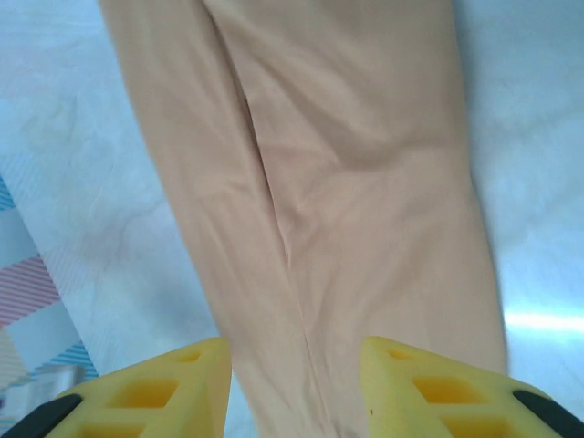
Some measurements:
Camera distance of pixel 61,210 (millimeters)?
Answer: 435 mm
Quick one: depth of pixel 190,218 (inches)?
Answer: 10.9 in
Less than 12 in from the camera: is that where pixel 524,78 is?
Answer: yes
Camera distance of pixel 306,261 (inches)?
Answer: 8.7 in
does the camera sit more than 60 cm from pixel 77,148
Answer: no
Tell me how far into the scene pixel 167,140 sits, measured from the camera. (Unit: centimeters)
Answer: 25.9 cm
